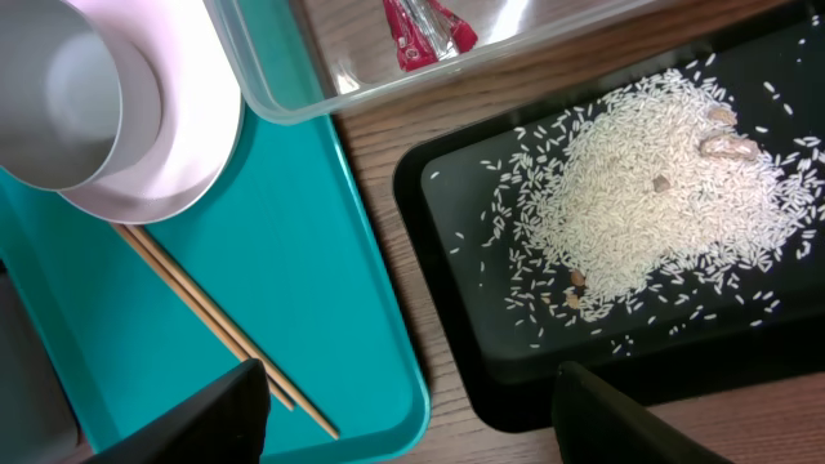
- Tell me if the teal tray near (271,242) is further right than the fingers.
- nope
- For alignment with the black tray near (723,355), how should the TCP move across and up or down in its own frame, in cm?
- Move the gripper 19.6 cm to the right and 10.8 cm down.
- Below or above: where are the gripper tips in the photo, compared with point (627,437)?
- The gripper tips appear above point (627,437) in the photo.
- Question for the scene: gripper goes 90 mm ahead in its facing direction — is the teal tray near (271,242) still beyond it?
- yep
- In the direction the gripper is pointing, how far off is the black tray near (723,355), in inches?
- Still 5.2 in.
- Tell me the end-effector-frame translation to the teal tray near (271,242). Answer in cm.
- Using the gripper's own axes, the move from the fingertips to the teal tray near (271,242) is 10.2 cm to the left, 6.4 cm down and 20.1 cm forward.
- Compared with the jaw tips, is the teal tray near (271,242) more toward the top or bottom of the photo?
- The teal tray near (271,242) is nearer the top of the photo than the jaw tips.
